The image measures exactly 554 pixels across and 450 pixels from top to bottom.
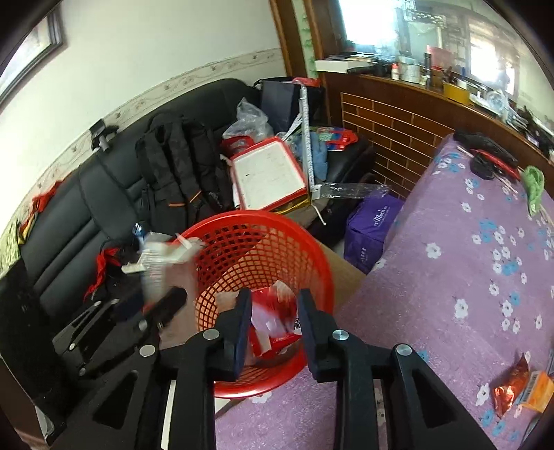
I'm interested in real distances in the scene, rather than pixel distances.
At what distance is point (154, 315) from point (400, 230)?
290 mm

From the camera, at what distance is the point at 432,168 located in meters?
0.33

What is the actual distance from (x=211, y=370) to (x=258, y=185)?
67.7 cm

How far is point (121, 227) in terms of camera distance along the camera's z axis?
2.535 feet

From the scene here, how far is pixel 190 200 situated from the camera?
2.241 ft

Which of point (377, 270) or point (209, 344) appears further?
point (377, 270)

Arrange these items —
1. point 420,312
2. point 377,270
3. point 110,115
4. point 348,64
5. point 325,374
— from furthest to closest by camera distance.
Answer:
1. point 110,115
2. point 348,64
3. point 377,270
4. point 420,312
5. point 325,374

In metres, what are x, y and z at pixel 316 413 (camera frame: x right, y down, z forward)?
(0.039, 0.154, 0.138)

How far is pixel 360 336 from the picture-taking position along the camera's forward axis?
17.6cm

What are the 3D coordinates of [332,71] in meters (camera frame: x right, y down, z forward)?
(0.272, -0.759, 0.715)

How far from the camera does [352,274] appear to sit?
339mm

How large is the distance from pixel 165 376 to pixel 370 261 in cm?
93.8

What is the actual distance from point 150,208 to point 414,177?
3.653 feet

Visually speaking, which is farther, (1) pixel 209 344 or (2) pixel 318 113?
(2) pixel 318 113

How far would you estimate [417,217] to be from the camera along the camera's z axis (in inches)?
9.78

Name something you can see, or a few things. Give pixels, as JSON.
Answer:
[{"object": "red foil wrapper", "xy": [511, 384]}, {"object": "orange packet", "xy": [534, 391]}, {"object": "purple flowered cloth", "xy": [467, 262]}, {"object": "red mesh basket", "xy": [311, 256]}]

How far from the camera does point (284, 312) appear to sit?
1.011 feet

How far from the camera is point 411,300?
184 mm
